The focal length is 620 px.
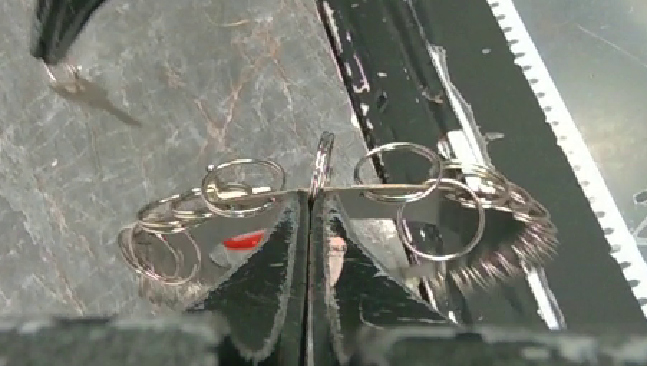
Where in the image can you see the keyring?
(481,211)

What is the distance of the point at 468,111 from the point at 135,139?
240 mm

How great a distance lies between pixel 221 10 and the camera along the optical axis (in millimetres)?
476

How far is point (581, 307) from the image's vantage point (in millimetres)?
369

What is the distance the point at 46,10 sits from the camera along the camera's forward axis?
0.779ft

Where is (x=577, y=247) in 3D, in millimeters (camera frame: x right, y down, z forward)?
(153, 38, 379)

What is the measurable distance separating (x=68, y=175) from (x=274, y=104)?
16.2 centimetres

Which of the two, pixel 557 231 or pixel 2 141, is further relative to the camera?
pixel 2 141

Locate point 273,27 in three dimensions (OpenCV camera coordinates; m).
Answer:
(-0.038, -0.118, 0.464)

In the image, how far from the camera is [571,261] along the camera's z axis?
37.8cm

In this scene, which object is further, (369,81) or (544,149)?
(369,81)

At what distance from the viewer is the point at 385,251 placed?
0.401 metres

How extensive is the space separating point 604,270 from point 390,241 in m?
0.128

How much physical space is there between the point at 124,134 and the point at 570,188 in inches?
12.32

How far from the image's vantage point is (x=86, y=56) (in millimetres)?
485

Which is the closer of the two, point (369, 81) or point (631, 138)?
point (631, 138)

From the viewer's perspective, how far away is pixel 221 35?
0.469 metres

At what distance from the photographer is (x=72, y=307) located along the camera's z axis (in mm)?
427
